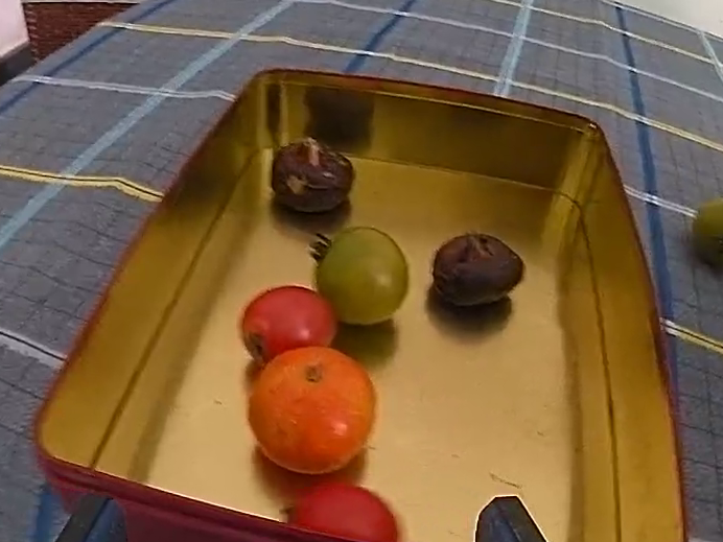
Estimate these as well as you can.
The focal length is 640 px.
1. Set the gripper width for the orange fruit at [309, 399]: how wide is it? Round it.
approx. 0.04m
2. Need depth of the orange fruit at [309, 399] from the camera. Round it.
approx. 0.19m
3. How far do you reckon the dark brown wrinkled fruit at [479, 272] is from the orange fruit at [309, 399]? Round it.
approx. 0.10m
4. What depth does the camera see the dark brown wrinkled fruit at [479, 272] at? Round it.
approx. 0.24m
